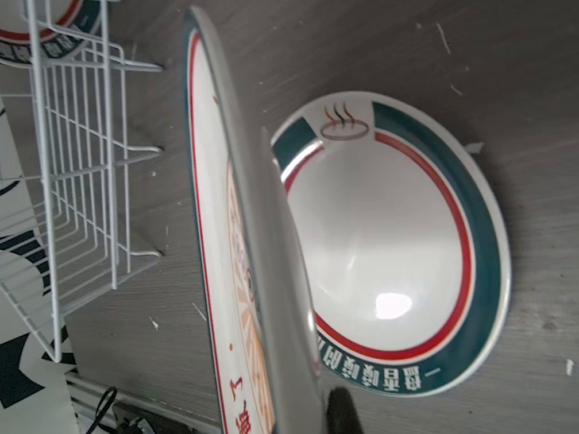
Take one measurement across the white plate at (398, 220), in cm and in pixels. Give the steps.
True span ≈ 16.4 cm
Edges: (367, 92), (435, 391)
Span in the image = √((435 − 367)² + (391 − 92)²) = 307 px
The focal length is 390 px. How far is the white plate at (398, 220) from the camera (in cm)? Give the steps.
Depth = focal length × true span ÷ span in the image = 390 × 16.4 ÷ 307 = 20.8 cm
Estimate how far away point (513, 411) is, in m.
0.217
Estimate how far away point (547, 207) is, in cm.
18.8
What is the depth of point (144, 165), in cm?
41.3
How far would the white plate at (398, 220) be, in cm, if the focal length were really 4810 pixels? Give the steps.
Depth = focal length × true span ÷ span in the image = 4810 × 16.4 ÷ 307 = 257.0 cm
